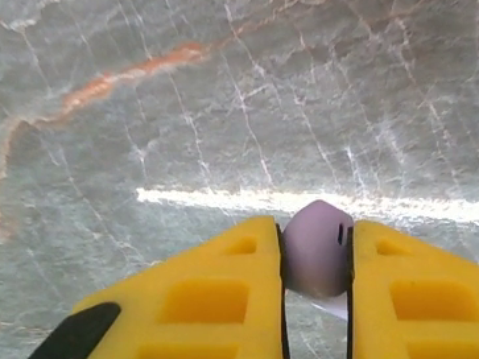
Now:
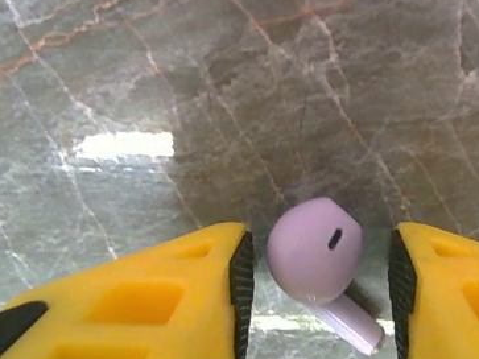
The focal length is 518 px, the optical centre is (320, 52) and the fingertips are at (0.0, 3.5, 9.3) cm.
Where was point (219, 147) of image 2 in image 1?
[336, 95]
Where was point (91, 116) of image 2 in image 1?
[263, 74]
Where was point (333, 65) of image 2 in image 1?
[406, 46]
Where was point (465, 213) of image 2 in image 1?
out of view
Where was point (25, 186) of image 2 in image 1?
[216, 117]
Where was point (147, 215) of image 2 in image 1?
[287, 138]
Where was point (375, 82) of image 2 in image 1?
[429, 57]
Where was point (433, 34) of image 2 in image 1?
[463, 30]
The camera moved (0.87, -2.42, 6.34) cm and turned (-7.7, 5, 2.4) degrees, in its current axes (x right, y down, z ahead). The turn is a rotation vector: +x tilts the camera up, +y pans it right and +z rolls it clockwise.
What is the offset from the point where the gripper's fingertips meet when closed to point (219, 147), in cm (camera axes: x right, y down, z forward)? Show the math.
Same point in image 1: (336, 95)
Lens distortion: small
Without the rotation = (336, 95) rotated by (7.7, -5, -2.4) degrees = (291, 25)
Disparity in y = 25 - 147 = -122 px
Pixels from centre = 25 - 52 = -27 px
Depth = (focal length * move down - pixels from centre * move ahead) / disparity = (518 * (-2.42) - (-27) * 6.34) / (-122) = (-1253.56 - (-171.18)) / (-122) = -1082.38 / (-122) = 8.9 cm
Right of the camera = (x - centre x) * depth / focal length = (219 - 320) * 8.9 / 518 = -1.7 cm
Down from the camera = (y - centre y) * depth / focal length = (147 - 52) * 8.9 / 518 = 1.6 cm
From the fingertips = (right, down, depth) - fingertips = (-1.7, 1.6, 8.9) - (0.0, 3.5, 9.3) = (-1.7, -1.9, -0.4) cm
Between the fingers? no
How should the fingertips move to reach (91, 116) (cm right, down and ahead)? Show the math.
Same point in image 1: (263, 74)
Lens distortion: small
Without the rotation = (263, 74) rotated by (7.7, -5, -2.4) degrees = (216, 7)
Disparity in x = 216 - 91 = 125 px
Pixels from centre = 216 - 320 = -104 px
Depth = (focal length * move right - pixels from centre * move ahead) / disparity = (518 * 0.87 - (-104) * 6.34) / 125 = (450.66 - (-659.36)) / 125 = 1110.02 / 125 = 8.9 cm
Right of the camera = (x - centre x) * depth / focal length = (91 - 320) * 8.9 / 518 = -3.9 cm
Down from the camera = (y - centre y) * depth / focal length = (116 - 52) * 8.9 / 518 = 1.1 cm
From the fingertips = (right, down, depth) - fingertips = (-3.9, 1.1, 8.9) - (0.0, 3.5, 9.3) = (-3.9, -2.4, -0.4) cm
Between the fingers? no
